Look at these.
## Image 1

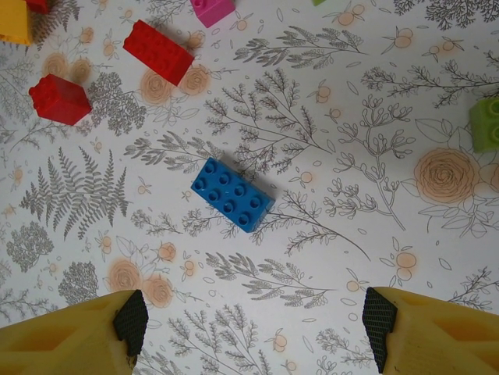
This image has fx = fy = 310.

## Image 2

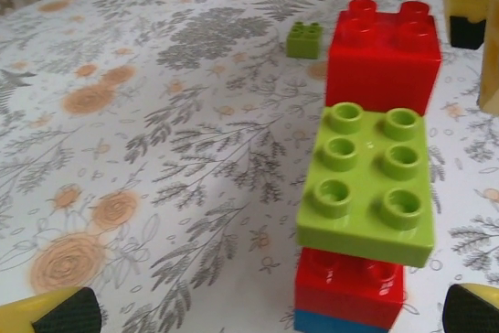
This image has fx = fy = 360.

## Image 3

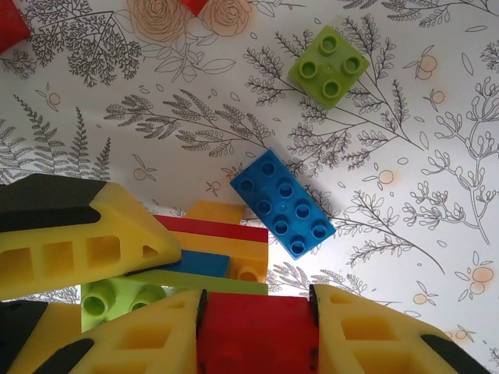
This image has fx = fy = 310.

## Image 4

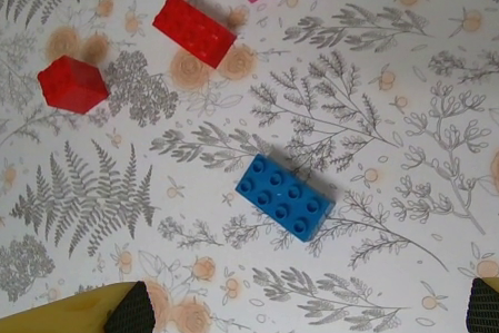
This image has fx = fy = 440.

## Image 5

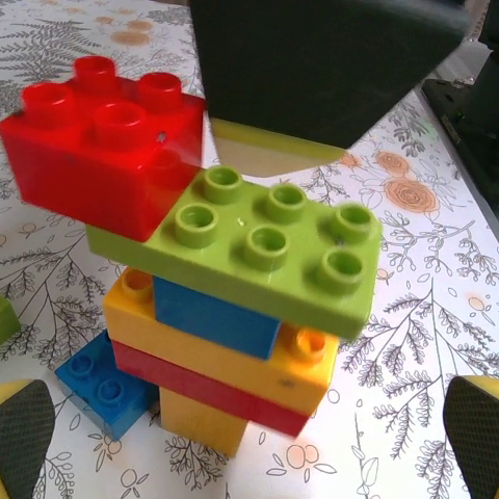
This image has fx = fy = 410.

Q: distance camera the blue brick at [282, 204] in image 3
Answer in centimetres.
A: 18.0 cm from the camera.
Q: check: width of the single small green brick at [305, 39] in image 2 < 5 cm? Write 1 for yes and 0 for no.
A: 1
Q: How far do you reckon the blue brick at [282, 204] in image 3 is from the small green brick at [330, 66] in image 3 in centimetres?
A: Looks like 8.0 cm.
